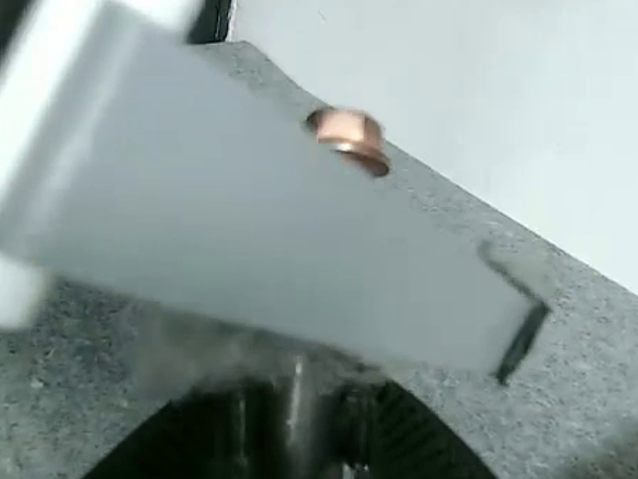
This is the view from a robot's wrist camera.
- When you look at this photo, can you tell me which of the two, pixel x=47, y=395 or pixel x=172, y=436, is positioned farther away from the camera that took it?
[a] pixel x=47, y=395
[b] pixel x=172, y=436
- [a] pixel x=47, y=395
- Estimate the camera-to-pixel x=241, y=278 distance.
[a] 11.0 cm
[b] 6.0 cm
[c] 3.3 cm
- [b] 6.0 cm
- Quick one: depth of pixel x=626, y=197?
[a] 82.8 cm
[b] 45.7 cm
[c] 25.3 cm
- [b] 45.7 cm
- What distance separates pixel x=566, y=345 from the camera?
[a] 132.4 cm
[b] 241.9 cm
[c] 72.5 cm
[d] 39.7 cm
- [d] 39.7 cm
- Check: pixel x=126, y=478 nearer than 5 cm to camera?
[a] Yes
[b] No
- [b] No
